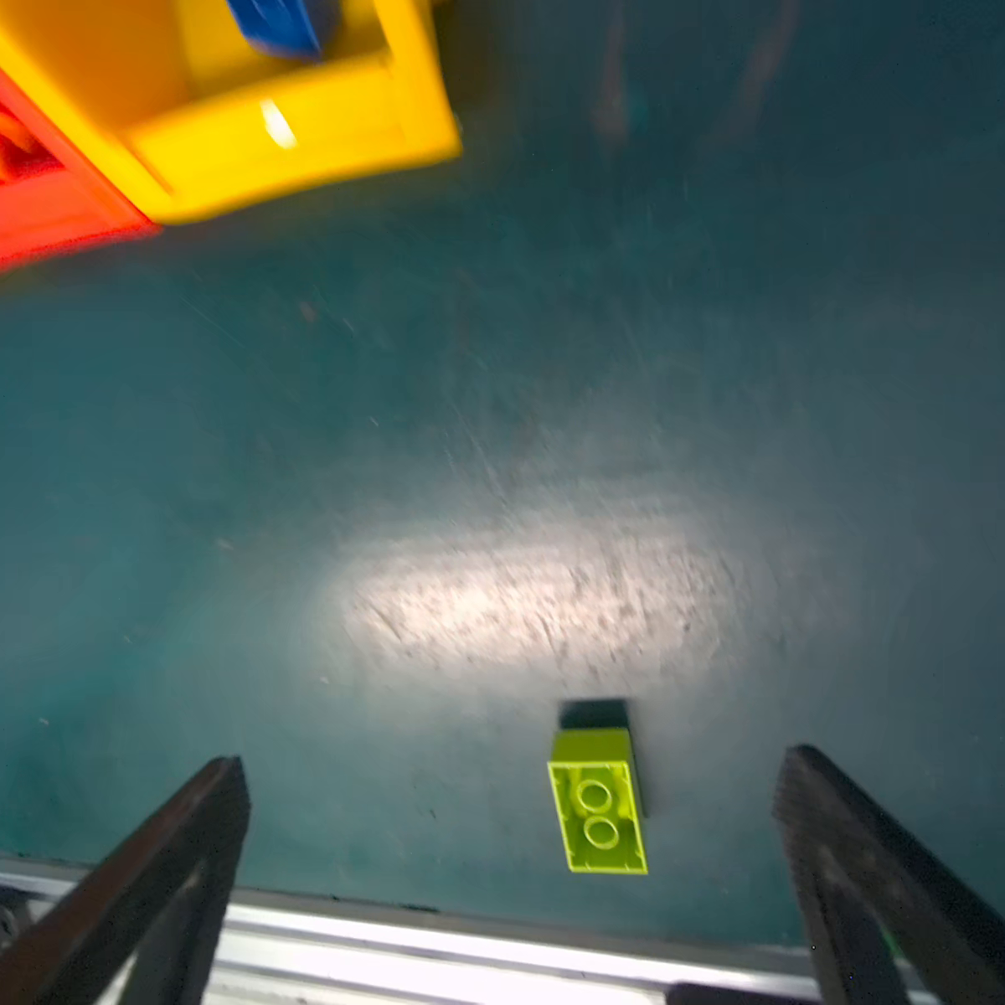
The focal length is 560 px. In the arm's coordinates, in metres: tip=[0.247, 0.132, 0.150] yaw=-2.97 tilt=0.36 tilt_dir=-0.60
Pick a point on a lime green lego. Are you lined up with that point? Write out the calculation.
Lime green lego: at (590, 762)
Going straight down, the gripper lands at: (575, 522)
Gap right in the picture ≈ 0.011 m
Gap up in the picture ≈ -0.084 m
Picture right, in the arm's axes = (cos(yaw), sin(yaw)) = (cos(-2.97), sin(-2.97)) = (-0.985, -0.171)
Picture up, in the arm's axes = (-sin(yaw), cos(yaw)) = (0.171, -0.985)
Move = gap right × picture right + gap up × picture up = 0.011 × (-0.985, -0.171) + (-0.084) × (0.171, -0.985) = (-0.025, 0.081) m
Target = tip + move = (0.247, 0.132) + (-0.025, 0.081) = (0.222, 0.213) m
Distance to move = √((-0.025)² + 0.081²) = 0.085 m
Lined up (within 0.02 m)? 0.085 ≥ 0.02, so no
